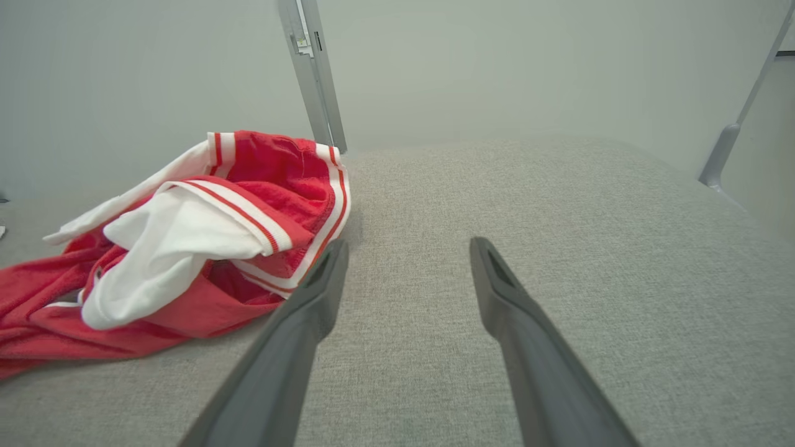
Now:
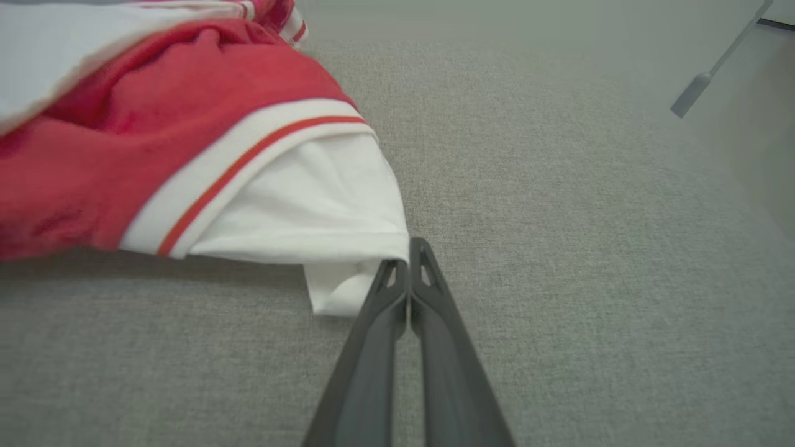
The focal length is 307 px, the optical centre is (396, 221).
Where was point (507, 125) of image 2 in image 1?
[551, 231]
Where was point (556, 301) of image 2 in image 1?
[629, 388]
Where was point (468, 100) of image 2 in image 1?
[513, 214]
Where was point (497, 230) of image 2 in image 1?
[564, 328]
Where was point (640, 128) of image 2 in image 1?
[672, 212]
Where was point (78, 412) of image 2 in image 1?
out of view
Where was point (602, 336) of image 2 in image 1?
[677, 416]
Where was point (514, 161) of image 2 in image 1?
[564, 263]
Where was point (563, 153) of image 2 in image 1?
[605, 249]
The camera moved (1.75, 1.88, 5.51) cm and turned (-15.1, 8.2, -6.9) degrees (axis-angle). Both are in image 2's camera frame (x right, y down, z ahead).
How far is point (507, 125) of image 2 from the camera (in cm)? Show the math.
Match in image 1: (551, 231)
Lens distortion: small
Corrected for the turn = (551, 231) rotated by (15.1, -8.2, 6.9) degrees = (504, 166)
Shift in y = 166 - 125 = 41 px
Pixels from centre = 166 - 221 = -55 px
Depth = (focal length * move down - pixels from centre * move ahead) / shift = (307 * 1.88 - (-55) * 5.51) / 41 = (577.16 - (-303.05)) / 41 = 880.21 / 41 = 21.5 cm
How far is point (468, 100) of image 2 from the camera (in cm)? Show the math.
Match in image 1: (513, 214)
Lens distortion: small
Corrected for the turn = (513, 214) rotated by (15.1, -8.2, 6.9) degrees = (473, 145)
Shift in y = 145 - 100 = 45 px
Pixels from centre = 145 - 221 = -76 px
Depth = (focal length * move down - pixels from centre * move ahead) / shift = (307 * 1.88 - (-76) * 5.51) / 45 = (577.16 - (-418.76)) / 45 = 995.92 / 45 = 22.1 cm
